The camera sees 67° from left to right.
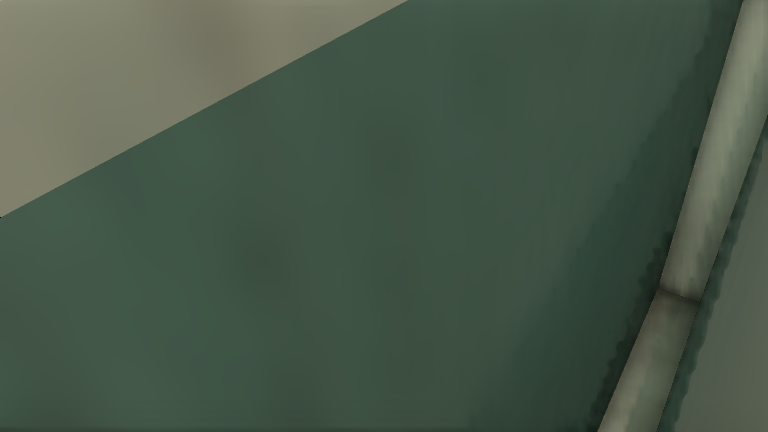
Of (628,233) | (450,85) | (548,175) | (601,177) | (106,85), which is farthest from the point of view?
(628,233)

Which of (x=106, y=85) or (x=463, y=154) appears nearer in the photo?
(x=106, y=85)

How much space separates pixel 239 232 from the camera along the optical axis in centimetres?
12.3

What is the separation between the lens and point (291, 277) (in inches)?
5.65

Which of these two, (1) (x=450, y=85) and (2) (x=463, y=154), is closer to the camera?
(1) (x=450, y=85)

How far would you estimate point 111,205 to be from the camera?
0.313ft

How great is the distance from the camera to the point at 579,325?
1.851 ft

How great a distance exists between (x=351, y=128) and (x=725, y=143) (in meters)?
1.318

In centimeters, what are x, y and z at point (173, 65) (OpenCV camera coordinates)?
(-3.5, -2.5, 9.8)

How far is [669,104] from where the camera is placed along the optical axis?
0.642 m

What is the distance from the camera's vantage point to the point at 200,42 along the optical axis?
0.101 m

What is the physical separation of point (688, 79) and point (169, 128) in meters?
0.763

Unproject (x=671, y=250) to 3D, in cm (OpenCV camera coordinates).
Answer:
(70.7, 8.5, 143.9)

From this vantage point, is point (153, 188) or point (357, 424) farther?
point (357, 424)

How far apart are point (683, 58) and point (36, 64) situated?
2.222ft

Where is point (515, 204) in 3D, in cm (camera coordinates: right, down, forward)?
(6.3, -0.5, 27.9)

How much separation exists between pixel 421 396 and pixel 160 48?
0.192 m

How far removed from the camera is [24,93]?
79 millimetres

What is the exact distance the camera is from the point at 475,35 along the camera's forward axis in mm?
189

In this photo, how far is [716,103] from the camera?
120.4 centimetres

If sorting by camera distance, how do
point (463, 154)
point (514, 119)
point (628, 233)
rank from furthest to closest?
1. point (628, 233)
2. point (514, 119)
3. point (463, 154)

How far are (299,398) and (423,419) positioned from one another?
11.0 cm

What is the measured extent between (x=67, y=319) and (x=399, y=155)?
10.0cm
